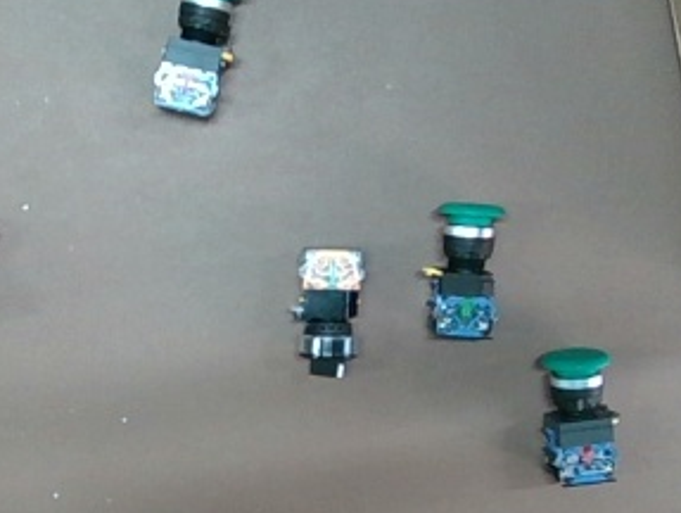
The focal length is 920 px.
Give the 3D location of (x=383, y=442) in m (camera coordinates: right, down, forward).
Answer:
(0.026, 0.117, 0.578)

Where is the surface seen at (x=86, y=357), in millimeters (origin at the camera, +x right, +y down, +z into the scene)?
(-158, 62, 555)

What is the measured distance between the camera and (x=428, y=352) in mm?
578

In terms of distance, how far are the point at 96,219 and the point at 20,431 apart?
14.3cm

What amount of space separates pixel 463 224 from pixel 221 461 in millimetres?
206

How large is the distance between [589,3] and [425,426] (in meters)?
0.27

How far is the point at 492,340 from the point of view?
1.911 feet

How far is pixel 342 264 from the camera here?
549 mm

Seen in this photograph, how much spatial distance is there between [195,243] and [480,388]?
197 mm

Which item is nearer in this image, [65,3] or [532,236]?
[65,3]

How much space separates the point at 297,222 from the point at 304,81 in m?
0.08

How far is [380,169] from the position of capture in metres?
0.57

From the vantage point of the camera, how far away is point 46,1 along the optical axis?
544mm

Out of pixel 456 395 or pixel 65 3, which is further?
pixel 456 395

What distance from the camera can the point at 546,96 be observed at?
579mm

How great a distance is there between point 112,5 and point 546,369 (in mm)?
337

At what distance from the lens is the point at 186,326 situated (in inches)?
22.11

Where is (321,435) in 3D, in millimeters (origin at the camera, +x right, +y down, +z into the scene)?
(-12, 112, 574)

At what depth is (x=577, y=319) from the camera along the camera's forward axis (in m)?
0.59

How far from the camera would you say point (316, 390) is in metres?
0.57
